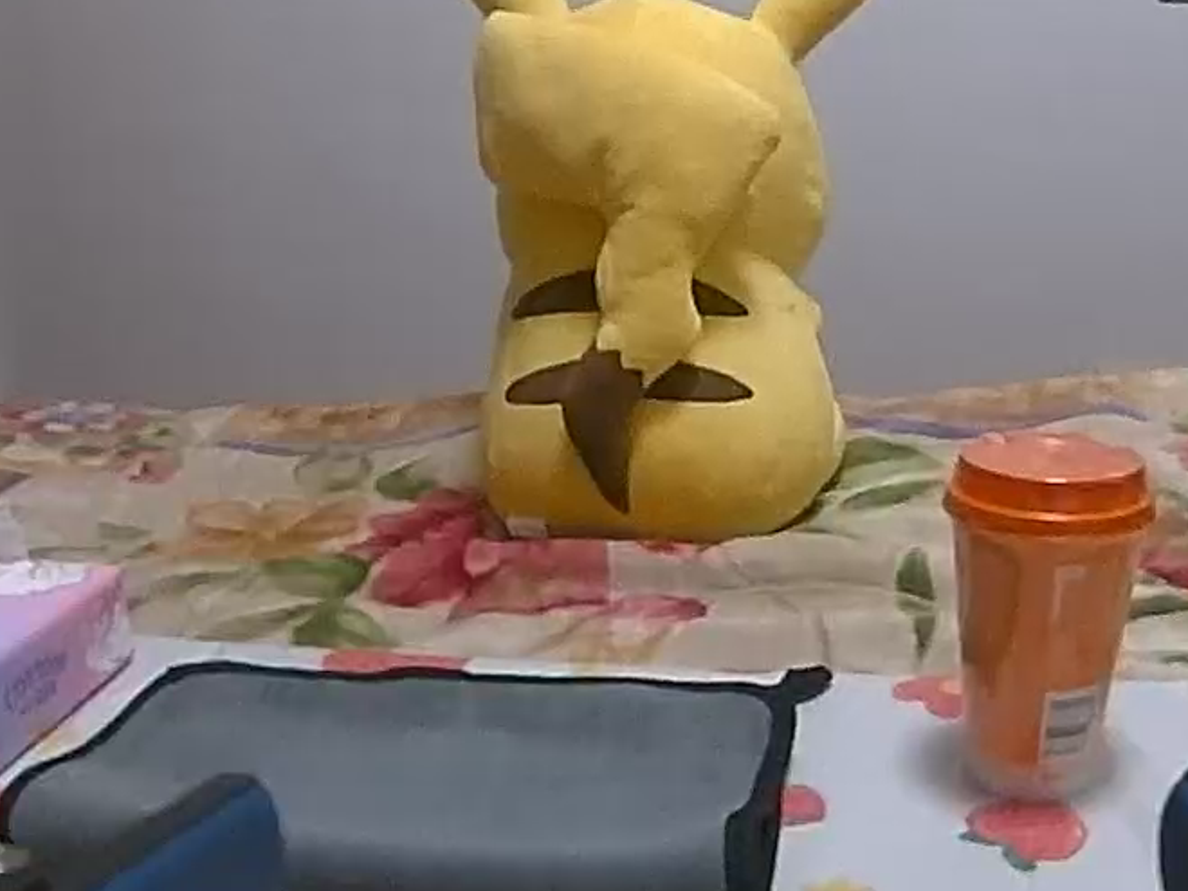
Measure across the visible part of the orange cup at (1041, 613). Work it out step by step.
Actual size: about 6.7 cm
Edges: (957, 594), (1122, 632)
Size in the image = sqrt((1122 - 957)^2 + (632 - 594)^2) = 169 px
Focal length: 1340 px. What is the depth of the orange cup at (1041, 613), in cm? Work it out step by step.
Depth = focal length * actual size / size in the image = 1340 * 6.7 / 169 = 53.1 cm
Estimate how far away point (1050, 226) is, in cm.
181.8
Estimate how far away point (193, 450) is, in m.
1.087
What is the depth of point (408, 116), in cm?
185.0
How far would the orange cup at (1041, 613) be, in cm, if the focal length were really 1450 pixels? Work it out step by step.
Depth = focal length * actual size / size in the image = 1450 * 6.7 / 169 = 57.5 cm
